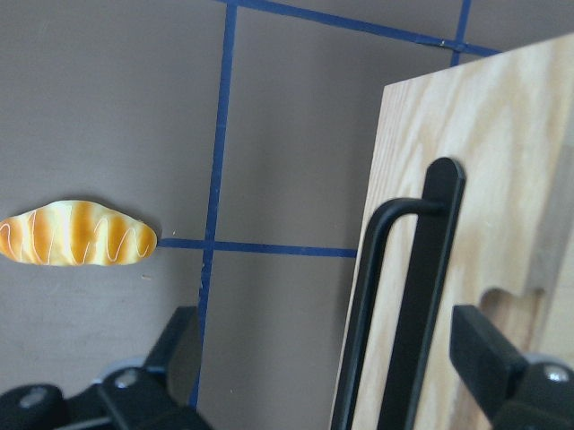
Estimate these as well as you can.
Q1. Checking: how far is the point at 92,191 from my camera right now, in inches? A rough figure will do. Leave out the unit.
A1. 16

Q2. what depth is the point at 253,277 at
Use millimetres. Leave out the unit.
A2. 450

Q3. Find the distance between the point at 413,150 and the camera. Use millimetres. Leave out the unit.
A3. 241

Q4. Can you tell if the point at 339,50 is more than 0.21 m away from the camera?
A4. yep

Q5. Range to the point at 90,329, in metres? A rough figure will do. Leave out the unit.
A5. 0.42

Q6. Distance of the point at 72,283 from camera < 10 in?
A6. nope

